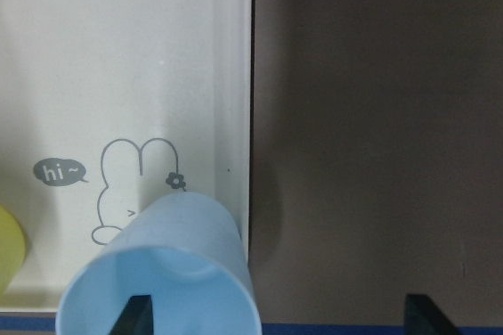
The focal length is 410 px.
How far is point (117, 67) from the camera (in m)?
0.211
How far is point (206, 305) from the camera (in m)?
0.212
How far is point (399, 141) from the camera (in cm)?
22.4
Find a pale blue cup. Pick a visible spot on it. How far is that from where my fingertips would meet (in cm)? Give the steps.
Where the fingertips would meet: at (282, 303), depth: about 16.0 cm
Pale blue cup: at (217, 329), depth: about 19.4 cm
Ahead = object depth - fingertip depth = 19.4 - 16.0 = 3.4 cm
Right of the fingertips: about -2.8 cm
Down from the fingertips: about 2.4 cm
Straight-line distance = sqrt(ahead^2 + right^2 + down^2) = sqrt(3.4^2 + (-2.8)^2 + 2.4^2) = 5.0 cm
